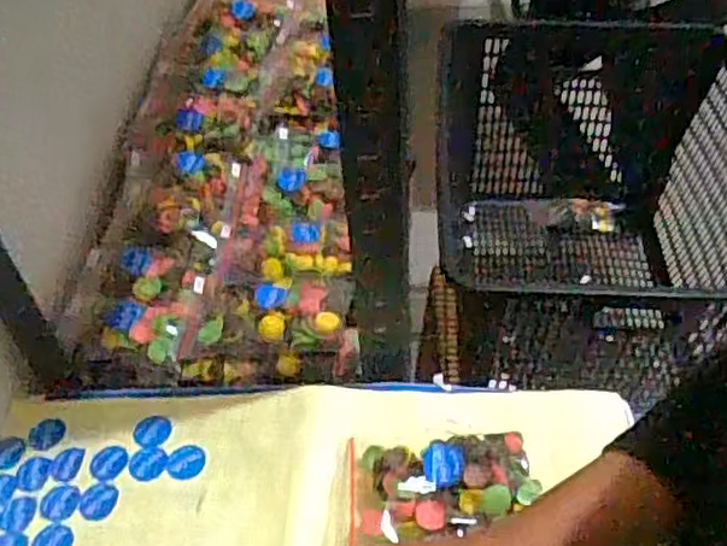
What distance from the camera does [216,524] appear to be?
0.523m

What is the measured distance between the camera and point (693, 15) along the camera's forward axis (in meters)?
1.276

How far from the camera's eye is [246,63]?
89.4 centimetres

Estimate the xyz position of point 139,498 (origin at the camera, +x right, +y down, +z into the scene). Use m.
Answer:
(-0.158, 0.159, 0.541)

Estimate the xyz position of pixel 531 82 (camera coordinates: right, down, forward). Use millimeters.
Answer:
(280, -318, 1289)

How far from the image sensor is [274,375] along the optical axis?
2.029 feet

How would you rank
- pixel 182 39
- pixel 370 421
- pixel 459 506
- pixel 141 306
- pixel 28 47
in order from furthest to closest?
1. pixel 182 39
2. pixel 28 47
3. pixel 141 306
4. pixel 370 421
5. pixel 459 506

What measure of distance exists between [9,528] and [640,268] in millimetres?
964

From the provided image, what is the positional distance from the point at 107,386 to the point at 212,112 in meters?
0.335

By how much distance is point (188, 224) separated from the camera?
70.9cm

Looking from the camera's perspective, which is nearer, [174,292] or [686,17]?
[174,292]

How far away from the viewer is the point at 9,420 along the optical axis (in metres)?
0.583

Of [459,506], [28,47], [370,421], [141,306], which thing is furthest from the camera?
[28,47]

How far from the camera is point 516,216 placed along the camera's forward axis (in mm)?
1217

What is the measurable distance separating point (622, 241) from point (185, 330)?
80.9 cm

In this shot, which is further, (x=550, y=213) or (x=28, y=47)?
(x=550, y=213)

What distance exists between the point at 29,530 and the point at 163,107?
0.472 m

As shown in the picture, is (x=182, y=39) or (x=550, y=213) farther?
(x=550, y=213)

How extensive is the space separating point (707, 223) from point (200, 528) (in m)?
0.920

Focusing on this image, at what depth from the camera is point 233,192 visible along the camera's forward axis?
2.433 feet

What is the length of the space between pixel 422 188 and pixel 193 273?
64.6 cm

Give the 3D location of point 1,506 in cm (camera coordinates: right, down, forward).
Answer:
(-25.7, 16.6, 54.3)

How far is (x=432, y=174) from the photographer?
1.266 metres
